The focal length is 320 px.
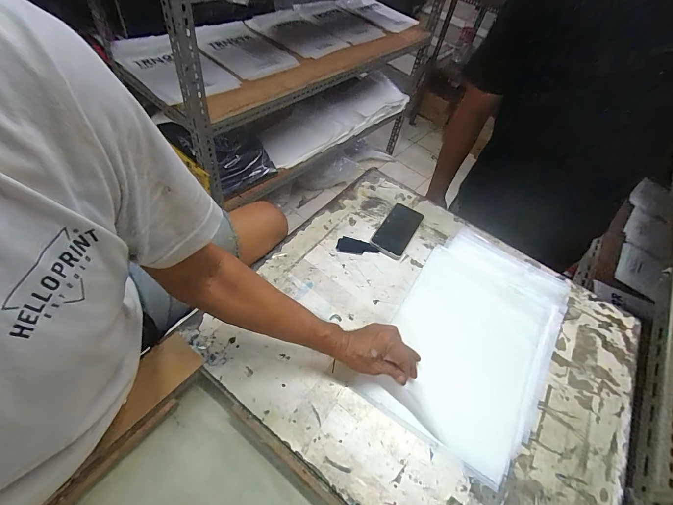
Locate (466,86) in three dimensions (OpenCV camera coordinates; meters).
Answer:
(0.887, -1.138, 2.172)

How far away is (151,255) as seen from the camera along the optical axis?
298 mm

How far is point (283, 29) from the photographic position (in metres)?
1.37

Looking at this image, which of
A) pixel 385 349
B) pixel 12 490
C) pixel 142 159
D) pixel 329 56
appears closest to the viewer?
pixel 142 159

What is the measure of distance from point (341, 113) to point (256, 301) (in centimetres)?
141.2

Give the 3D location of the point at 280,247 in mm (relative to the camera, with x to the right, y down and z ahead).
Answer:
(-121, -10, 677)

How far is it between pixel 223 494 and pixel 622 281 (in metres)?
1.49

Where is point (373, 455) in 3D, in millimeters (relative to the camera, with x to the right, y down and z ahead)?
(54, 301, 471)

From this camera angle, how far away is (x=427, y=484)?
458mm

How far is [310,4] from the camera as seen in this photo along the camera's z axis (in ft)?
4.70

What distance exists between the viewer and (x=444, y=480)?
0.46m

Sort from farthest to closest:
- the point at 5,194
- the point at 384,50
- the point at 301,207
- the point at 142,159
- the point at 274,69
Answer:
the point at 301,207, the point at 384,50, the point at 274,69, the point at 142,159, the point at 5,194

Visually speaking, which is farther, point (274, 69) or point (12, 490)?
point (274, 69)

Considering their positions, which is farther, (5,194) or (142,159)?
(142,159)

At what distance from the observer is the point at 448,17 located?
195.3 centimetres

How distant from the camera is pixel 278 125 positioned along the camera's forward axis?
155.7cm

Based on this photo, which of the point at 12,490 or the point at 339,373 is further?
the point at 339,373

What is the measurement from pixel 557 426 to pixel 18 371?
27.16 inches

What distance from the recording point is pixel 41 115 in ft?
0.58

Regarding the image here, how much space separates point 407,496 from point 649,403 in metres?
0.47

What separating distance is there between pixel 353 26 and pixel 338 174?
28.25 inches

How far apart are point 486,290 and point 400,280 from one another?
178mm

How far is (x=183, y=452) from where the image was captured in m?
0.47
